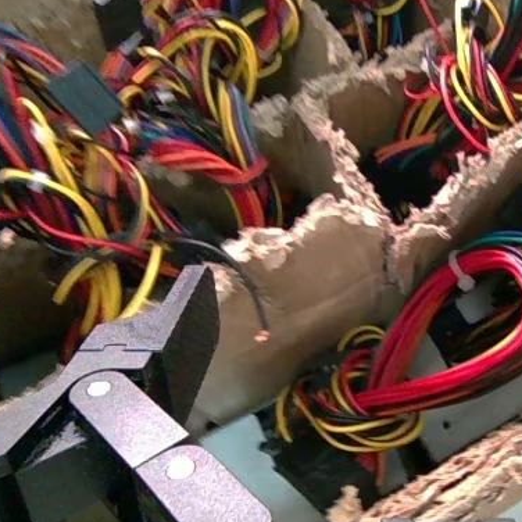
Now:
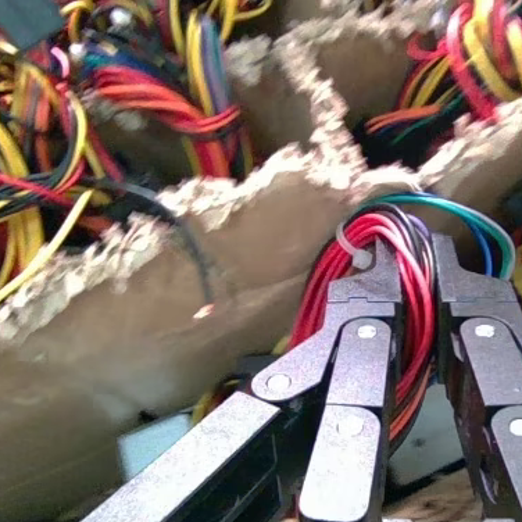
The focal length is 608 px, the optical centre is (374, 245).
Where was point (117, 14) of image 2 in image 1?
[162, 93]
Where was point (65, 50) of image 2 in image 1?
[122, 127]
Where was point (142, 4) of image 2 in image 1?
[180, 82]
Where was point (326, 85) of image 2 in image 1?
[340, 134]
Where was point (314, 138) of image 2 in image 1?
[336, 179]
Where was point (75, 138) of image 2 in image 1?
[140, 200]
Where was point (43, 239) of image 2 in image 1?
[122, 286]
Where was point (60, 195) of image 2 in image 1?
[135, 249]
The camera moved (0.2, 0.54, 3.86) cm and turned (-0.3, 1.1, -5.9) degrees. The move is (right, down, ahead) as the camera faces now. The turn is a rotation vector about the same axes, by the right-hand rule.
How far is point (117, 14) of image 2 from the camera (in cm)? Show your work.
Same point in image 1: (162, 93)
Lens distortion: small
Corrected for the turn = (162, 93) rotated by (0.3, -1.1, 5.9) degrees = (166, 67)
Shift in y = 67 - 14 = 53 px
Pixels from centre = 67 - 245 = -178 px
Depth = (focal length · move down - pixels from centre · move ahead) / shift = (608 · 0.54 - (-178) · 3.86) / 53 = (328.32 - (-687.08)) / 53 = 1015.4 / 53 = 19.2 cm
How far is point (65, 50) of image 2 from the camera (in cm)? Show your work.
Same point in image 1: (122, 127)
Lens distortion: small
Corrected for the turn = (122, 127) rotated by (0.3, -1.1, 5.9) degrees = (122, 97)
Shift in x = 122 - 65 = 57 px
Pixels from centre = 122 - 374 = -252 px
Depth = (focal length · move right - pixels from centre · move ahead) / shift = (608 · 0.2 - (-252) · 3.86) / 57 = (121.6 - (-972.72)) / 57 = 1094.32 / 57 = 19.2 cm
